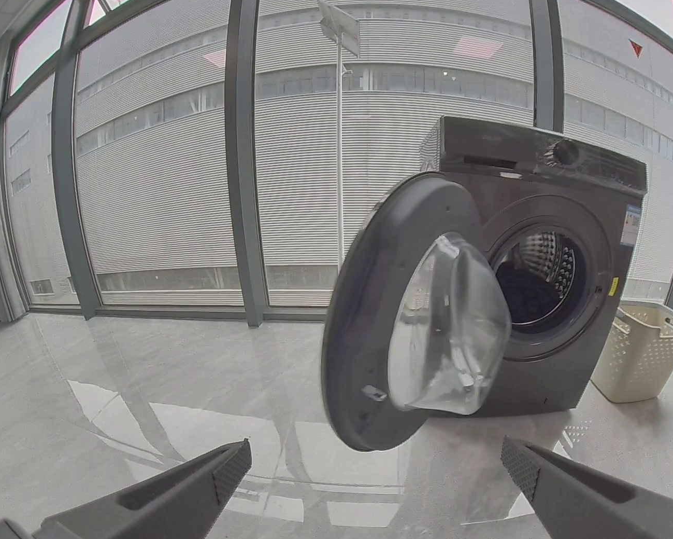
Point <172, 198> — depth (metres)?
The camera depth at point <172, 198> is 1.43m.

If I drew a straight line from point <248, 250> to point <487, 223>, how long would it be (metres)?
A straight line from point <248, 250> to point <487, 223> would be 1.11m long.

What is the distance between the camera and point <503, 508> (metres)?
The camera depth at point <503, 508> is 0.41m.

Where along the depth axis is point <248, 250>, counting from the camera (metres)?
The range from the camera to point <248, 250> is 1.34m.

